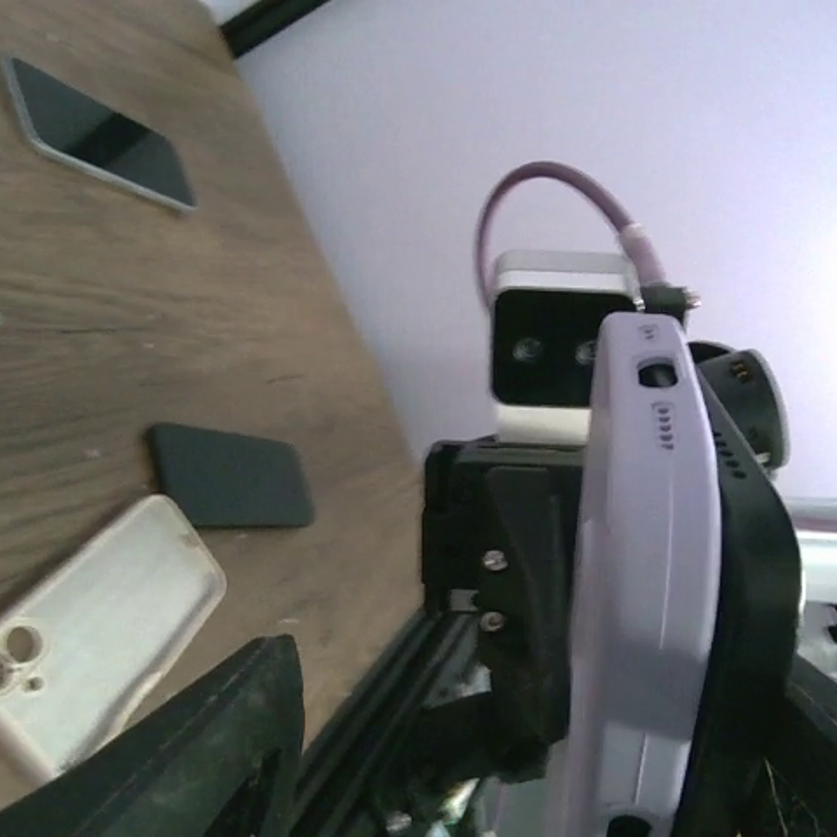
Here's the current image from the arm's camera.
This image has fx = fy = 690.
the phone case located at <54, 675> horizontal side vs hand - left
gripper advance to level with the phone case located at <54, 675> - 0.162 m
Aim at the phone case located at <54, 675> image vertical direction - down
